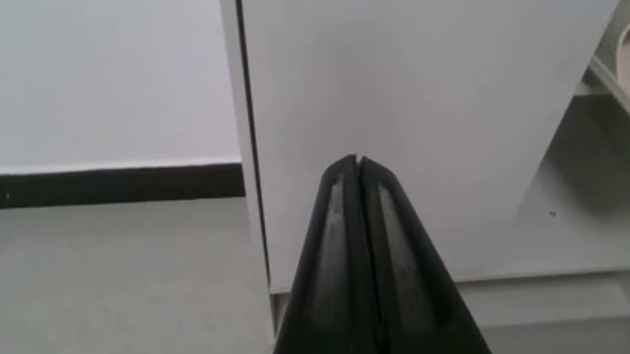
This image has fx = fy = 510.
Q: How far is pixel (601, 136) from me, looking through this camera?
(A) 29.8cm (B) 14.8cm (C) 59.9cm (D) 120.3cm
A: C
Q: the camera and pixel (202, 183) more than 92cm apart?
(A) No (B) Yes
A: A
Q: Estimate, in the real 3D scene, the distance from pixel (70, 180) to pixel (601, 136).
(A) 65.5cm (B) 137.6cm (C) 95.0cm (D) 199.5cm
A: A
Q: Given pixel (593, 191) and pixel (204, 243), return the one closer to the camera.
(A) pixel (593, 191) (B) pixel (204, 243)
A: A
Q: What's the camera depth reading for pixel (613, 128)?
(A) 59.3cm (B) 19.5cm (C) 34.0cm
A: A
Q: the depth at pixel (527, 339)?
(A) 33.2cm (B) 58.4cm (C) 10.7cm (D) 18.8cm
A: B
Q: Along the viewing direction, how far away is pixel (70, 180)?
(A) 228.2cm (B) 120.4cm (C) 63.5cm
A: C
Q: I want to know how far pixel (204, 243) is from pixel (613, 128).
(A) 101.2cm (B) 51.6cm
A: B
